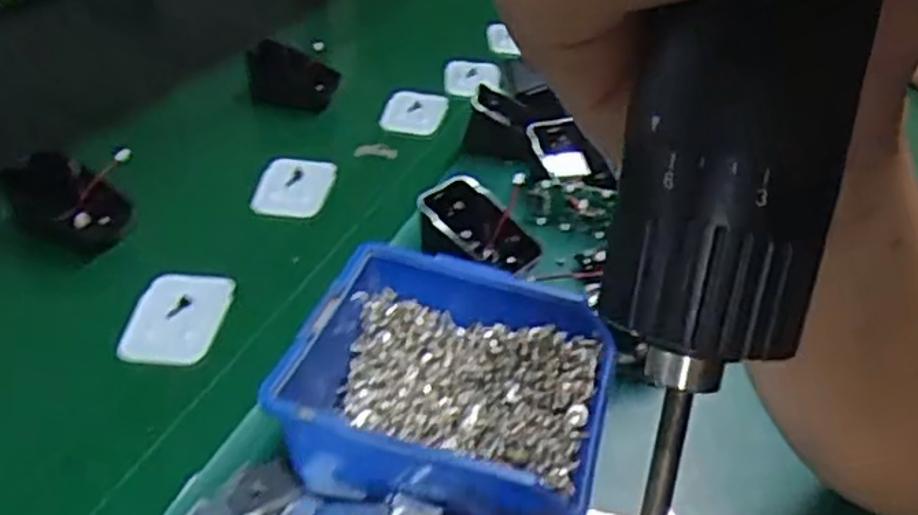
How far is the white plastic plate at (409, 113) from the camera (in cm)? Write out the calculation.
Edge pixels: (383, 109), (444, 118)
Real size ≈ 4.9 cm
Size in the image = √((444 − 383)² + (118 − 109)²) = 62 px
Focal length ≈ 830 px
Depth = focal length × real size ÷ size in the image = 830 × 4.9 ÷ 62 = 65.6 cm
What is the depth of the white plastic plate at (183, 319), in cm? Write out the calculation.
Edge pixels: (117, 356), (235, 282)
Real size ≈ 7.2 cm
Size in the image = √((235 − 117)² + (356 − 282)²) = 139 px
Depth = focal length × real size ÷ size in the image = 830 × 7.2 ÷ 139 = 43.0 cm
